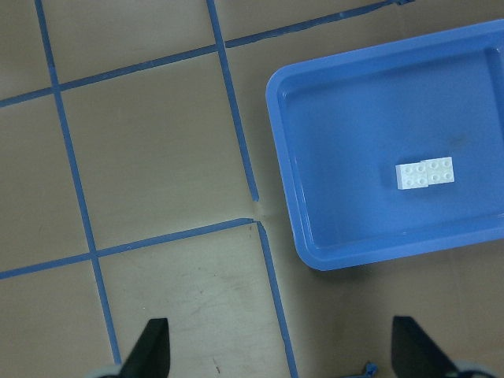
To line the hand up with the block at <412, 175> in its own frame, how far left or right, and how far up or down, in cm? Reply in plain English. In the tool frame, pointing the fingers straight at the block at <412, 175> calls for a shift of 19 centimetres to the right and 4 centimetres up.
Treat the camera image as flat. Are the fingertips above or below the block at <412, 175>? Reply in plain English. In the camera image, the fingertips are below the block at <412, 175>.
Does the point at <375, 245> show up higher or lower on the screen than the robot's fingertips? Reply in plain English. In the photo, the point at <375, 245> appears higher than the robot's fingertips.
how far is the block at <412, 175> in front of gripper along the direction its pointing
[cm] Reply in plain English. The approach-axis offset between the TCP and the block at <412, 175> is 31 centimetres.
